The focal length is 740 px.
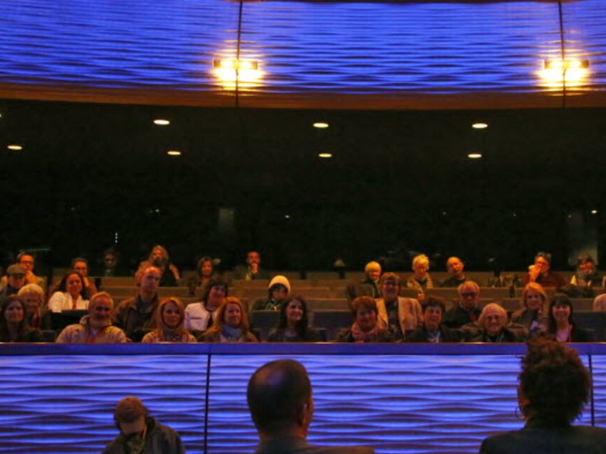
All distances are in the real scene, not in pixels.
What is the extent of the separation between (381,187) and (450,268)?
3603 millimetres

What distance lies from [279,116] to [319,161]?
2284 millimetres

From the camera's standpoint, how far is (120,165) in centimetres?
1017

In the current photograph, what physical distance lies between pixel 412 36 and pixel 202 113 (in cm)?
207

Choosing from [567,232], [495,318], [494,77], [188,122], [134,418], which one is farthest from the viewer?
[567,232]

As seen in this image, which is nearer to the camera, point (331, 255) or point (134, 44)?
point (134, 44)

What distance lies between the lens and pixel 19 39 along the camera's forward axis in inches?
257

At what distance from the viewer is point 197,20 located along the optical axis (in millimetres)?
6634

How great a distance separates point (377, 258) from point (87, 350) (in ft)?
24.4

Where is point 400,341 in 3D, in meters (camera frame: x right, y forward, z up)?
(0.63, 4.71, -0.75)

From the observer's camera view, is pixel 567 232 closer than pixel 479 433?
No

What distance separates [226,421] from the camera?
402 centimetres

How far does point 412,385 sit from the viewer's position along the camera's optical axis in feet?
13.0

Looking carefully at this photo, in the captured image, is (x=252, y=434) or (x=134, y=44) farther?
(x=134, y=44)

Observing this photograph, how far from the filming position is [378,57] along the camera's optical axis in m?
6.48

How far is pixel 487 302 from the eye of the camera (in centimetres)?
682

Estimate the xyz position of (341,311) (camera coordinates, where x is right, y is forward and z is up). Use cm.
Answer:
(32, 600, -70)

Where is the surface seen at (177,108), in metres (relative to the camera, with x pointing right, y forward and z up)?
(-1.11, 6.86, 1.06)

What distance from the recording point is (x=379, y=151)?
8.57 metres

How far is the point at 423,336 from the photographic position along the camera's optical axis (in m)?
4.91

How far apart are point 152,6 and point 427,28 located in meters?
2.38

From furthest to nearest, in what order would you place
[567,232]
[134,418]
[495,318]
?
1. [567,232]
2. [495,318]
3. [134,418]

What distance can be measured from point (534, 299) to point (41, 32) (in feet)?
15.1
